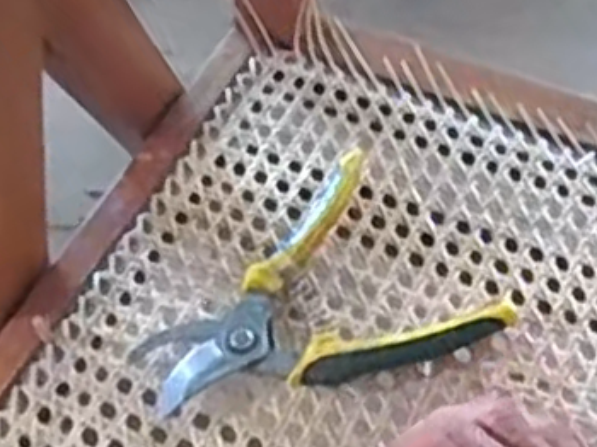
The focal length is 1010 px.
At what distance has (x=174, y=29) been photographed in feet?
4.43

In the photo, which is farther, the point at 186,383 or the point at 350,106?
the point at 350,106

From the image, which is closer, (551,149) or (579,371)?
(579,371)

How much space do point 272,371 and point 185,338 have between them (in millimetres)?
53

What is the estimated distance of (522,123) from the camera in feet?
2.01

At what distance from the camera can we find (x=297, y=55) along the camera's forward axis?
0.65 m

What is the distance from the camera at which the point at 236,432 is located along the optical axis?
0.51m

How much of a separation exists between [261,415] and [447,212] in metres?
0.16

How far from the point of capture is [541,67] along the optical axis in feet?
4.55

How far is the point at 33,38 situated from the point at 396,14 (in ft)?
2.98

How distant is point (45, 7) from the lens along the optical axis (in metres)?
0.50

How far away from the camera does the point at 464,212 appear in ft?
1.90

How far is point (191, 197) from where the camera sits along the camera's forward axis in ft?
1.95

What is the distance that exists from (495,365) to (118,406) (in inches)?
7.65

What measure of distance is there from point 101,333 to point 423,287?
175 mm

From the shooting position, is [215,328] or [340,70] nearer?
[215,328]

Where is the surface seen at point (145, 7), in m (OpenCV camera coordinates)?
(-0.204, -0.289, 1.368)

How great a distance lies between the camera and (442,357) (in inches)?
20.74

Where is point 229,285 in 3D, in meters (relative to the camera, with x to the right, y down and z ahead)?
(-0.038, 0.034, 0.558)

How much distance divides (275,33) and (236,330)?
0.720 feet

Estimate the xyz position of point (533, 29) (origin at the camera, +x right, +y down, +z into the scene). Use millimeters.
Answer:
(324, -268, 1382)
